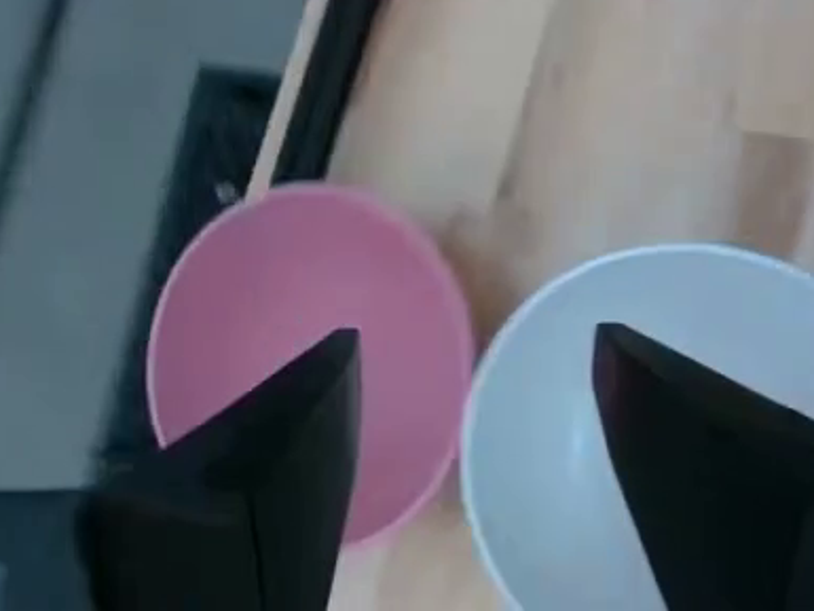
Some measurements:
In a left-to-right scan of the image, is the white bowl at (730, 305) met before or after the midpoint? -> after
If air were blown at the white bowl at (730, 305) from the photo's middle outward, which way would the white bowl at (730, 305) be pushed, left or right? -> right
